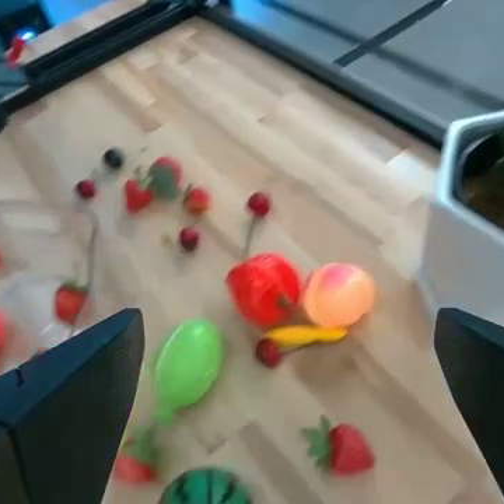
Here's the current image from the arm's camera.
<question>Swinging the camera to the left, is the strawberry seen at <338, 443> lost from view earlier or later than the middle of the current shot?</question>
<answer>Earlier.</answer>
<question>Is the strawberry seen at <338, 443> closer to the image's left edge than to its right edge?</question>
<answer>No.</answer>
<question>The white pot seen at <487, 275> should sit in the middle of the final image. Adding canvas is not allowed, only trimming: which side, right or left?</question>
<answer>Left.</answer>
